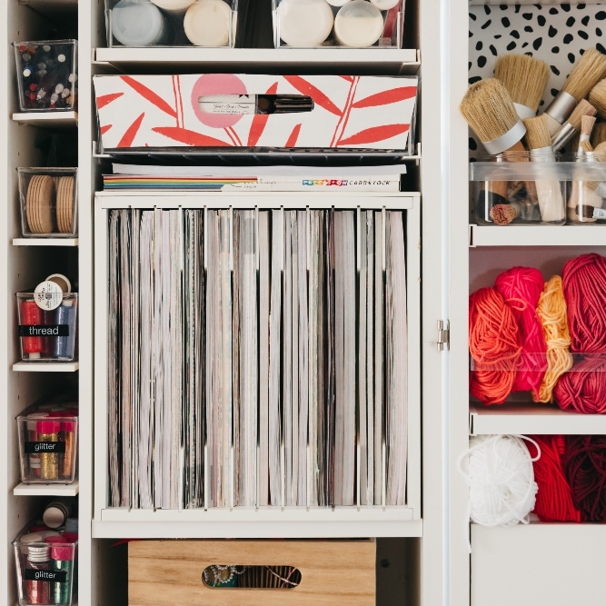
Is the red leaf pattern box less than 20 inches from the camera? no
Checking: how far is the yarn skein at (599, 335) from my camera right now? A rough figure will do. 35 inches
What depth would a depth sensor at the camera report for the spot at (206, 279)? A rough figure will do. 36 inches
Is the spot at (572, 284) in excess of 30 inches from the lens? yes
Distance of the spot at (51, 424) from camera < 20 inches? no
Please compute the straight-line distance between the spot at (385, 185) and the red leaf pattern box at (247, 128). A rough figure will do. 6 inches
